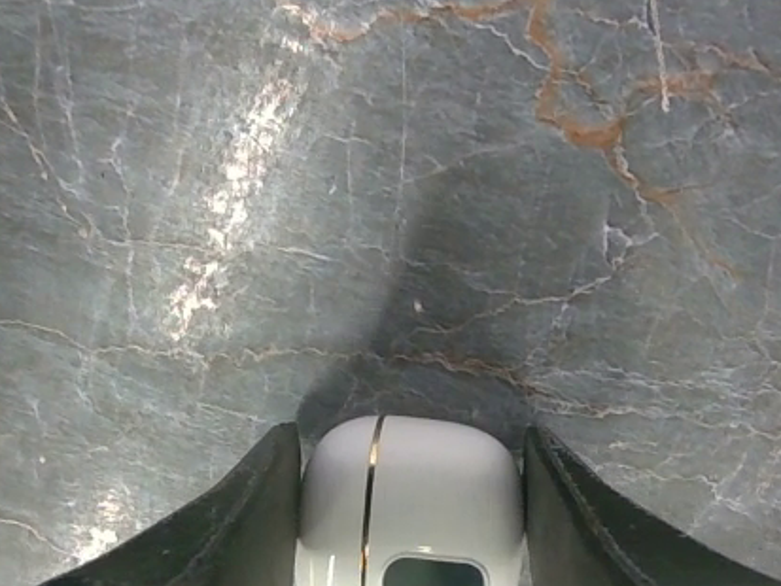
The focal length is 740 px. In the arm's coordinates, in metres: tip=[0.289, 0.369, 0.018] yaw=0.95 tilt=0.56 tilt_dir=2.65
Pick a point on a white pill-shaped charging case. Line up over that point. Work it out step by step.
White pill-shaped charging case: pixel (411, 518)
Where the gripper would land: (416, 442)
Offset right in the picture ≈ 0.000 m
Offset up in the picture ≈ -0.007 m
Picture right, in the arm's axes = (cos(yaw), sin(yaw)) = (cos(0.95), sin(0.95)) = (0.582, 0.813)
Picture up, in the arm's axes = (-sin(yaw), cos(yaw)) = (-0.813, 0.582)
Move = offset right × picture right + offset up × picture up = 0.000 × (0.582, 0.813) + (-0.007) × (-0.813, 0.582) = (0.006, -0.004) m
Target = tip + move = (0.289, 0.369) + (0.006, -0.004) = (0.295, 0.365) m
Length of the move = √(0.006² + (-0.004)²) = 0.007 m
Lined up before the move (within 0.02 m)? 0.007 < 0.02, so yes
